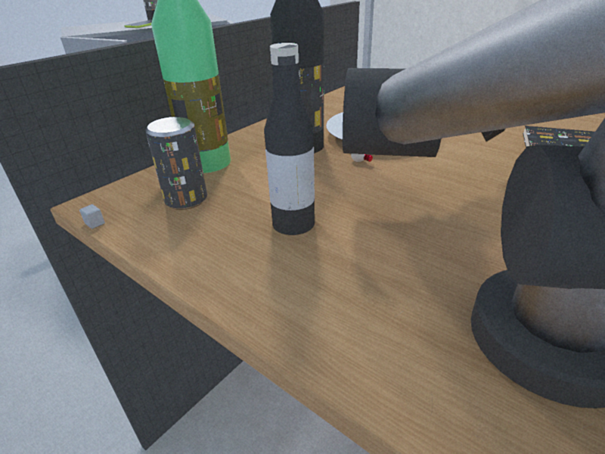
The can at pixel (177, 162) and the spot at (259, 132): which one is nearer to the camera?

the can at pixel (177, 162)

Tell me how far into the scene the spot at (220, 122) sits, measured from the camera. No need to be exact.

approx. 68 centimetres

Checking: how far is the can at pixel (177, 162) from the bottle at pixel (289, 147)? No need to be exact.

approx. 18 centimetres

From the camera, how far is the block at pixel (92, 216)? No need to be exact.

approx. 56 centimetres

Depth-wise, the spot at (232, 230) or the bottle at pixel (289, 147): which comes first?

the bottle at pixel (289, 147)

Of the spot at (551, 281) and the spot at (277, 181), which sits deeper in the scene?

the spot at (277, 181)

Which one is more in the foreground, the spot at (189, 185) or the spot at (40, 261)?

the spot at (189, 185)

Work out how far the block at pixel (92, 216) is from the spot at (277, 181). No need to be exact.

approx. 27 centimetres

